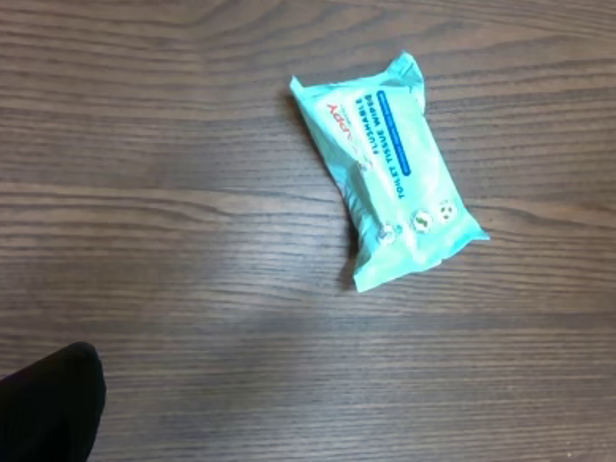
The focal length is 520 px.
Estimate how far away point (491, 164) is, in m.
0.337
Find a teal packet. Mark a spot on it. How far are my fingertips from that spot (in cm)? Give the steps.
Where the fingertips would meet: at (358, 373), depth ≈ 9.5 cm
Teal packet: at (364, 111), depth ≈ 28.6 cm
Forward = object depth - fingertip depth = 28.6 - 9.5 = 19.1 cm
Right of the fingertips ≈ 0.1 cm
Down from the fingertips ≈ -7.7 cm
Total distance = √(forward² + right² + down²) = √(19.1² + 0.1² + (-7.7)²) = 20.6 cm
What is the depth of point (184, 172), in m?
0.290
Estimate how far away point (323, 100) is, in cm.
28.2
